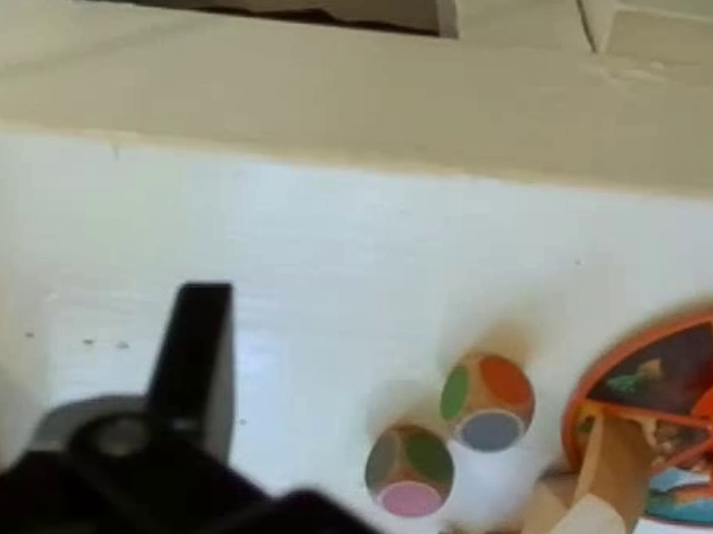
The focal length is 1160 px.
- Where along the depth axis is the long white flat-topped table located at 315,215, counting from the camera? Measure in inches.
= 11.4
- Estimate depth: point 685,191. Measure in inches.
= 11.3
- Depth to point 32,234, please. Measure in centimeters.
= 29.3
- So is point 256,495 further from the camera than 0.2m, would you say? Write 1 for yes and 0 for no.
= 0
